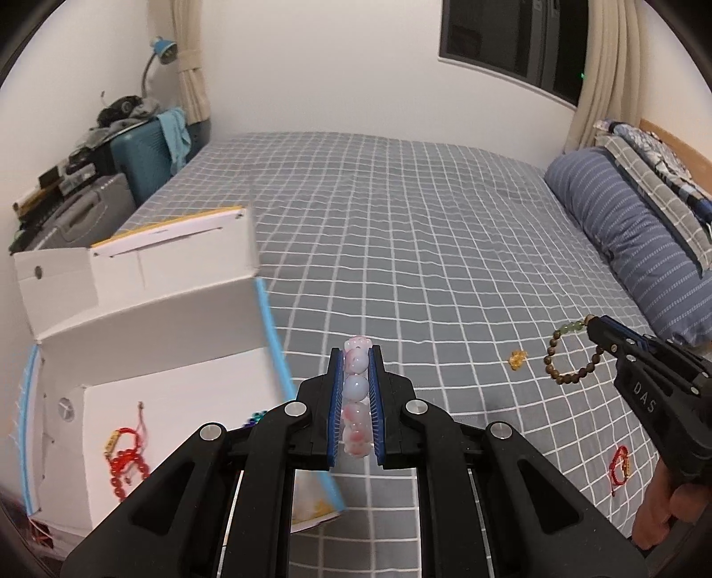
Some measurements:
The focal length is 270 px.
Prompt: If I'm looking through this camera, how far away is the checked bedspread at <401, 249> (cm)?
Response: From the lens, the checked bedspread at <401, 249> is about 52.3 cm away.

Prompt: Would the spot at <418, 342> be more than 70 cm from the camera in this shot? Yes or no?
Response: no

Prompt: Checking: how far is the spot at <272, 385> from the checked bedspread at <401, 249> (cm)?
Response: Straight-line distance, the spot at <272, 385> to the checked bedspread at <401, 249>: 35.1 cm.

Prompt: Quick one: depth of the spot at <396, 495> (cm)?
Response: Looking through the camera, the spot at <396, 495> is about 21.6 cm away.

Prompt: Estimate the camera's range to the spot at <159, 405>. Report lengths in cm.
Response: In this image, the depth of the spot at <159, 405> is roughly 25.4 cm.

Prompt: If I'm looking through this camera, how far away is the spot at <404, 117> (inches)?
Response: The depth of the spot at <404, 117> is 36.6 in.

